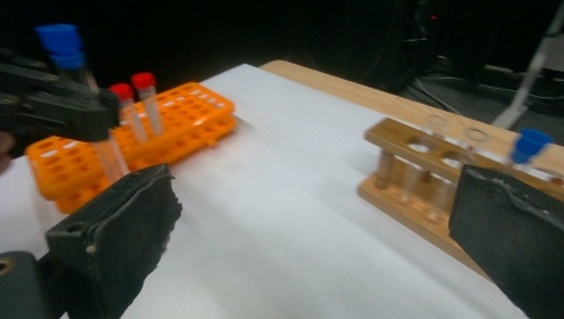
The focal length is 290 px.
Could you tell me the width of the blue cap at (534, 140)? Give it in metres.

Approximately 0.013 metres.

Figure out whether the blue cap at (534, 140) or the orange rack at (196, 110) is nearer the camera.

It looks like the blue cap is nearer.

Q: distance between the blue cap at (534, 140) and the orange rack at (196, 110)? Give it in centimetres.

35.7 centimetres

